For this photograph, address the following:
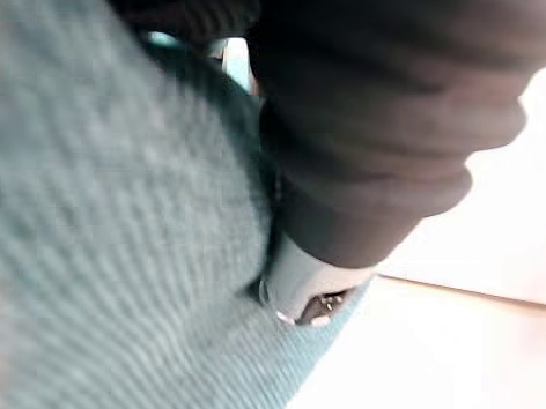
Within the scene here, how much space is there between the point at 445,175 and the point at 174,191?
6.9cm

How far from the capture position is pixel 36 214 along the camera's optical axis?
93 millimetres

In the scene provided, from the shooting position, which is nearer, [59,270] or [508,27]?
[508,27]

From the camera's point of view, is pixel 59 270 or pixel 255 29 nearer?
pixel 255 29

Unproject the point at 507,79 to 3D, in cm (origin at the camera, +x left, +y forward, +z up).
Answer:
(-5.1, 7.9, 2.7)

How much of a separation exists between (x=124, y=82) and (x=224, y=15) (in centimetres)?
3.4

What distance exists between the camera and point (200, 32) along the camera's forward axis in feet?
0.323

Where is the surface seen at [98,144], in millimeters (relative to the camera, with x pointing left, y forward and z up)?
(37, 76, 13)

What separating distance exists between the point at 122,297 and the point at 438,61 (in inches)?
3.46

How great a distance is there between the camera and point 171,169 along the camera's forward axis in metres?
0.086

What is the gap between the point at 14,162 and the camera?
0.088 m

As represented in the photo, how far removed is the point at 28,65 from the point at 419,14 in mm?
88

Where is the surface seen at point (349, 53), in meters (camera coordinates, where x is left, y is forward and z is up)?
(-0.016, 0.077, 0.032)

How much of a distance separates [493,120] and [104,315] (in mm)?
104

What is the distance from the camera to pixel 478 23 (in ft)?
0.229

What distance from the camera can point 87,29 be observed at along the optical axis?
6.9 cm

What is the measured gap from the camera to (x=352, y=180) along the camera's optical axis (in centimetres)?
7.7

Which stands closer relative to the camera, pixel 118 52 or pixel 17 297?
pixel 118 52

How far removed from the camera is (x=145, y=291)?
0.088 m

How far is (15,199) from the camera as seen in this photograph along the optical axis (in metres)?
0.090
